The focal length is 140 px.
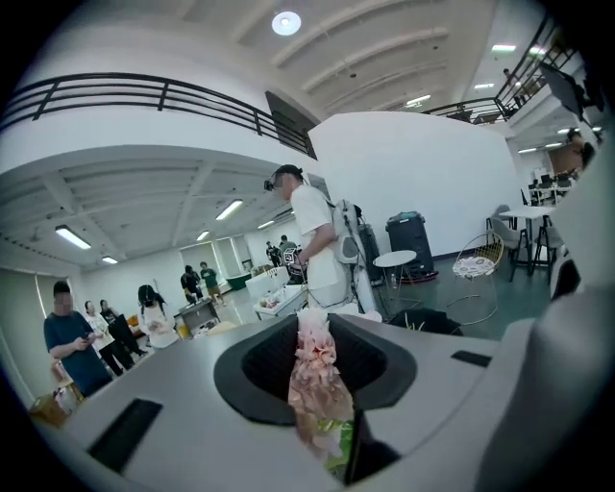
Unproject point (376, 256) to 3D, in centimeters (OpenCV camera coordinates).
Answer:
(119.2, 20.8, 244.2)

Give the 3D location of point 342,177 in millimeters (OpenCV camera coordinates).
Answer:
(736, -1482, 2989)

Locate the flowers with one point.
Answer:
(317, 380)

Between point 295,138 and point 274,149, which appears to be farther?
point 295,138

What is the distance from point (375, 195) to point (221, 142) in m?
2.726

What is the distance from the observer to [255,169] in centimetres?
241.6

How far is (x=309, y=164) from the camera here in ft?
9.360

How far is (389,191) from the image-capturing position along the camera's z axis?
2.537m

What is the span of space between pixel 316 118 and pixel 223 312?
6.829m

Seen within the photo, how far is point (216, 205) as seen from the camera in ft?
10.480

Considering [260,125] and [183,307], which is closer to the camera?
[260,125]

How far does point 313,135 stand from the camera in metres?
3.084

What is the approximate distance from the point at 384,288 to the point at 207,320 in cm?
403.7

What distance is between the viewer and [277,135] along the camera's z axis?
2.468m

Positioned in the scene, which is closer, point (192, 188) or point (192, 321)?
point (192, 188)

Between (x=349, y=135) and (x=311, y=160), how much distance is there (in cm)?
100.7

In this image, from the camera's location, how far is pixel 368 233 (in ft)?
7.885

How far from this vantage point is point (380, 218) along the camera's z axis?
9.050ft
